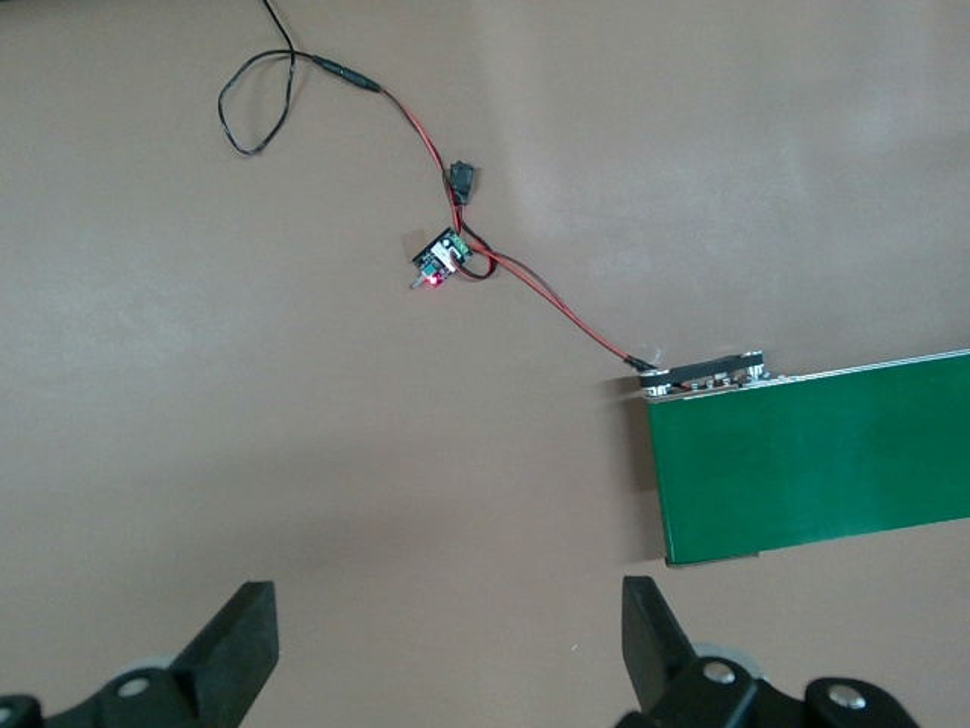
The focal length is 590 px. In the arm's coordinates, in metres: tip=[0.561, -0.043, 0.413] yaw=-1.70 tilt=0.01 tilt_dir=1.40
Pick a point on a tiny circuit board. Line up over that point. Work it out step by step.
Tiny circuit board: at (446, 251)
Going straight down, the gripper lands at: (482, 396)
Offset right in the picture ≈ -0.031 m
Offset up in the picture ≈ 0.142 m
Picture right, in the arm's axes = (cos(yaw), sin(yaw)) = (cos(-1.70), sin(-1.70)) = (-0.129, -0.992)
Picture up, in the arm's axes = (-sin(yaw), cos(yaw)) = (0.992, -0.129)
Move = offset right * picture right + offset up * picture up = -0.031 * (-0.129, -0.992) + 0.142 * (0.992, -0.129) = (0.145, 0.012) m
New position = tip + move = (0.561, -0.043) + (0.145, 0.012) = (0.706, -0.031) m
Length of the move = sqrt(0.145^2 + 0.012^2) = 0.145 m
Lined up before moving (within 0.02 m)? 0.145 >= 0.02, so no
